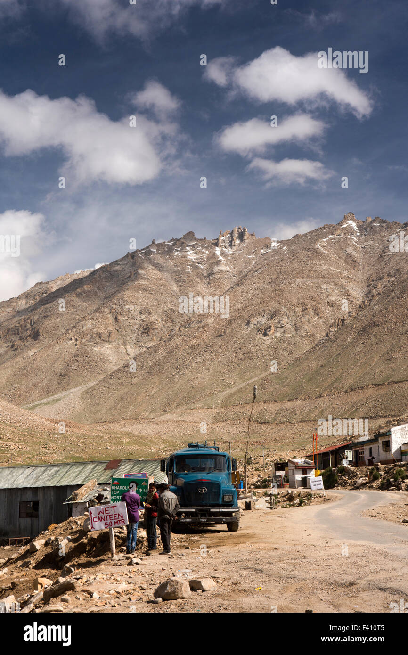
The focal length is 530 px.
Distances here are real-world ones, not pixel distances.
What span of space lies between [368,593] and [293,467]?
1914 inches

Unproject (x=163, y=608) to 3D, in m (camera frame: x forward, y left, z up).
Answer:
(8.19, 0.63, -4.36)

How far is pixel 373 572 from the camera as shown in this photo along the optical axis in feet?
34.3

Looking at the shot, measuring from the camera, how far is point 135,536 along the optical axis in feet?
48.0

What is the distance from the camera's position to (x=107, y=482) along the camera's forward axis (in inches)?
1319

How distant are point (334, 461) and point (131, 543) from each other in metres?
56.5

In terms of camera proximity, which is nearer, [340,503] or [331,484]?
[340,503]

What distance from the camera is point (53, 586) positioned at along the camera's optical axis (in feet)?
35.4

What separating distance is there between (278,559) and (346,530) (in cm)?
696

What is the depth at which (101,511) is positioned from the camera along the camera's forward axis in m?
13.7

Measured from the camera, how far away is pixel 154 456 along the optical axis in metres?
75.7

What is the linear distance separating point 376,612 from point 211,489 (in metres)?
10.9

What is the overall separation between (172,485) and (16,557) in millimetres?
9047

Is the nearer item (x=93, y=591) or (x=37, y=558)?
(x=93, y=591)

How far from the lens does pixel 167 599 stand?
28.2 ft

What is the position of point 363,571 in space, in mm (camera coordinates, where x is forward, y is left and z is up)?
(10602, -3214, -4900)

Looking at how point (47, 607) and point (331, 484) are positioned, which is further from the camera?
point (331, 484)

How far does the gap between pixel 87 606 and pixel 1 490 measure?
3084cm

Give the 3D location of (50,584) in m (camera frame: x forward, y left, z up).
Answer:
(13.20, 3.84, -6.43)

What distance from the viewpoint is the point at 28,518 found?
1406 inches

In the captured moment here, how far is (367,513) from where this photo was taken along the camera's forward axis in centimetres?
2528
